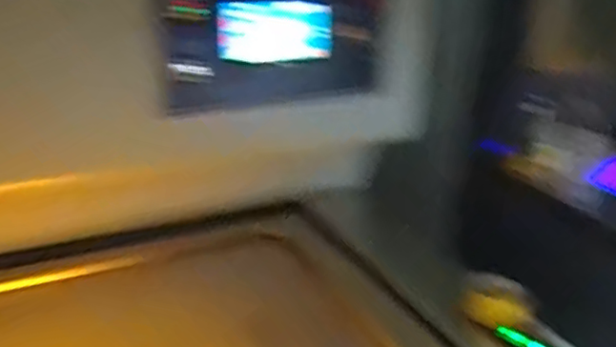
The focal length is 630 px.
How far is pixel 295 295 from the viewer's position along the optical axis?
1570 mm

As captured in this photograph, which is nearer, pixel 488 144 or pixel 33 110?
pixel 33 110

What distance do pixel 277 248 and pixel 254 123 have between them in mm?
409

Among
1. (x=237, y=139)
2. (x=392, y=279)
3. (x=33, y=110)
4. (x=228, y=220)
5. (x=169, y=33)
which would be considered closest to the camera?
(x=33, y=110)

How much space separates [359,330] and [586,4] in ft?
3.730

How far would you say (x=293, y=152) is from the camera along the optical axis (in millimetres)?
1292

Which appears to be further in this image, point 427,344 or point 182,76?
point 427,344

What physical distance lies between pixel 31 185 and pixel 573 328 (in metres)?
1.459

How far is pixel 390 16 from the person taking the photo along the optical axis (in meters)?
1.195

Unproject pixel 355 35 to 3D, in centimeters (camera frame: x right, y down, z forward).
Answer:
(9.1, -25.7, 118.0)

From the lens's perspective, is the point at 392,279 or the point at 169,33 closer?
the point at 169,33

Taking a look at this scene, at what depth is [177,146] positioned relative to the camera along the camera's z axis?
1.102 meters

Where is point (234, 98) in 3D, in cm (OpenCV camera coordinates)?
(-12.5, -13.0, 111.8)

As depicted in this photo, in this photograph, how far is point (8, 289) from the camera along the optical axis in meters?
1.167

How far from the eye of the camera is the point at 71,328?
1.257 m

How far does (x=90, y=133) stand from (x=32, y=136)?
3.13 inches

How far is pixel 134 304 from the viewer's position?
1.325 meters

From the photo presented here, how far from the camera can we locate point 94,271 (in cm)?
125.0

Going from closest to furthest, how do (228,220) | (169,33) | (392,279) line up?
(169,33) → (228,220) → (392,279)

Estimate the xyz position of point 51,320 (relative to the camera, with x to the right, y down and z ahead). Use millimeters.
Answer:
(-476, 277, 1227)

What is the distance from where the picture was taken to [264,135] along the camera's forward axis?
3.987ft

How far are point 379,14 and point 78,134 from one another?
56.7 centimetres

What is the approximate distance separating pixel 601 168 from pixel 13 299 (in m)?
1.718
